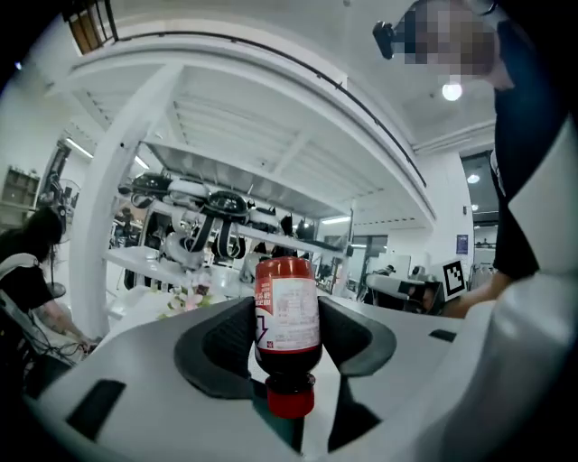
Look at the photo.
Operator: Which is nearest the camera out of the surface at <213, 217> and the surface at <299, 214>?
Robot: surface at <213, 217>
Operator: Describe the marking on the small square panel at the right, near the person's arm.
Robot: It has a black-and-white blocky pattern, like a fiducial marker.
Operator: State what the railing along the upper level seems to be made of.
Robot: Dark metal
Operator: Work out how far the surface at <303, 196> is from the camera's viewpoint. Answer in centimetres. No need to be exact.
Robot: 111
Operator: Which is nearer to us in this shot, the surface at <343, 162> or the small bottle at <287, 315>?
Robot: small bottle at <287, 315>
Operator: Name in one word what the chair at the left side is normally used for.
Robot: Sitting
